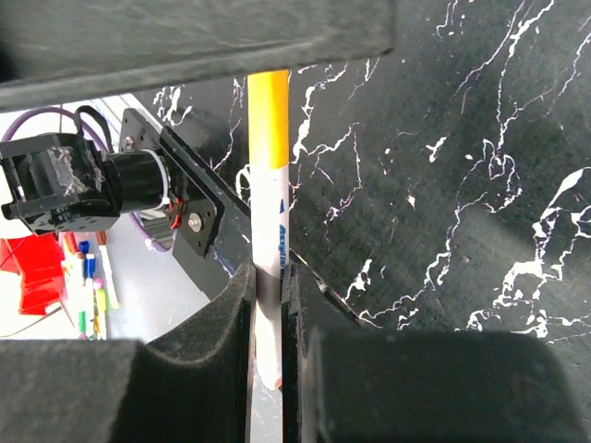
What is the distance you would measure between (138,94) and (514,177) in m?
0.399

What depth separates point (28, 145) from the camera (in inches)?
12.62

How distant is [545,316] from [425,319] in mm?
69

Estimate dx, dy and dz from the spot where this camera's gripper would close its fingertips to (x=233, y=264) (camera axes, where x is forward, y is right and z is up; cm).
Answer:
(24.1, -5.3, -2.3)

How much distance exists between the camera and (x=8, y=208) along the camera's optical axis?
0.306 meters

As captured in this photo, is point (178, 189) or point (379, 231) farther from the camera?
point (178, 189)

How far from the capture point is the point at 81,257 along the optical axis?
649mm

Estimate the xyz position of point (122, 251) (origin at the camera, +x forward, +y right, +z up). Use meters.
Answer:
(0.573, -0.249, -0.043)

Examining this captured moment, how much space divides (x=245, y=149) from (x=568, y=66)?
0.763 feet

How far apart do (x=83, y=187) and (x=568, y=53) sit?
33.9 centimetres

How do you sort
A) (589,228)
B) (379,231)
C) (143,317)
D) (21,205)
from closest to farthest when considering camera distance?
(589,228) → (379,231) → (21,205) → (143,317)

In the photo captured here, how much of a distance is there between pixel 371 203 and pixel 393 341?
0.778 feet

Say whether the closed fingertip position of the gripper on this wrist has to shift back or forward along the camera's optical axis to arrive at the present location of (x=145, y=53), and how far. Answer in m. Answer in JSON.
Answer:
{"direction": "back", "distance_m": 0.075}

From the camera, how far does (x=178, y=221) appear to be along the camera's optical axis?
430mm

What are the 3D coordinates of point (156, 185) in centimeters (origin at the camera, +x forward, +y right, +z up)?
(40.6, -14.1, 3.6)

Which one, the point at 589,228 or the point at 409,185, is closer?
the point at 589,228

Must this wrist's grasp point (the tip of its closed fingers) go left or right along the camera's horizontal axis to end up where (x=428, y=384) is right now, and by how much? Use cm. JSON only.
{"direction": "right", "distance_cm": 1.8}

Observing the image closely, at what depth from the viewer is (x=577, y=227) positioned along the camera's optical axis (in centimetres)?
18.9

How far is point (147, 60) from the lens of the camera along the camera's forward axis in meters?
0.075

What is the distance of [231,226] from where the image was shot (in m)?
0.380

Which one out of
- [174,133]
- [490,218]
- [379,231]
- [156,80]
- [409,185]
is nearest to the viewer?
[156,80]

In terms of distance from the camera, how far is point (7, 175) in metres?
0.311

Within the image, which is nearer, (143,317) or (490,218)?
(490,218)

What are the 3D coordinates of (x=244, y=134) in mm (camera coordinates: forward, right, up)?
(340, -43, 74)

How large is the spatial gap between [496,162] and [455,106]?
1.48 inches

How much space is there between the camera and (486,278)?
223 mm

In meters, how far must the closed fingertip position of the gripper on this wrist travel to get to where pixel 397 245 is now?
0.132
